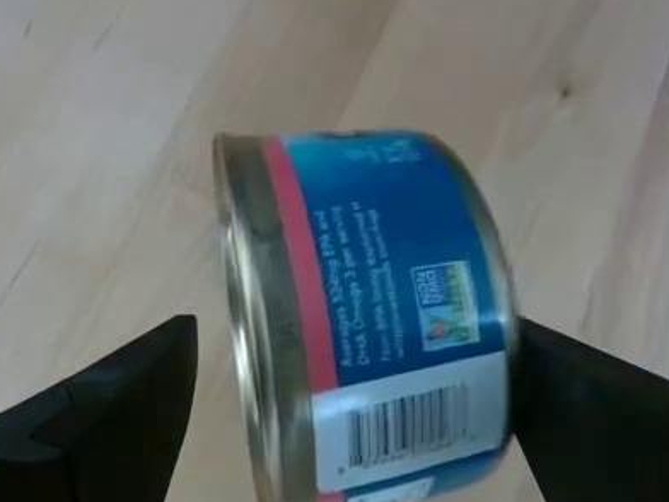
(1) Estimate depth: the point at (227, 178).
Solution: The camera is separated from the point at (227, 178) by 8.8 cm.
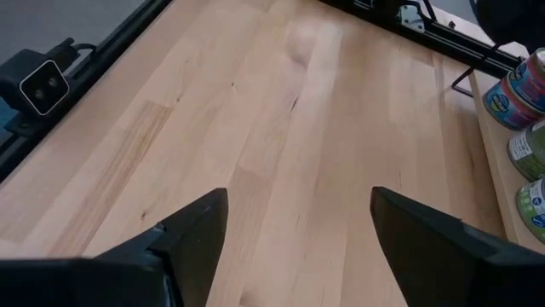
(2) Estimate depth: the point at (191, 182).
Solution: The camera is separated from the point at (191, 182) by 28.9 cm.
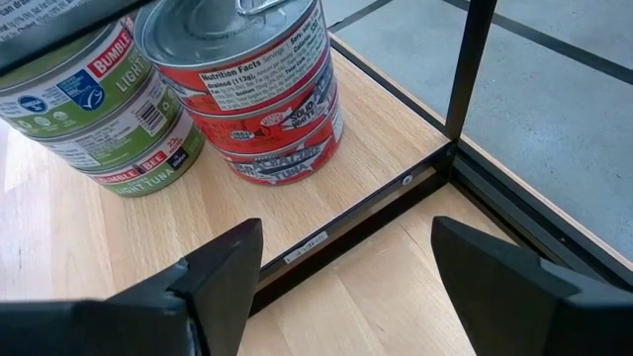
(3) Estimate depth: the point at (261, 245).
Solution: The camera is separated from the point at (261, 245) by 10.5 cm.
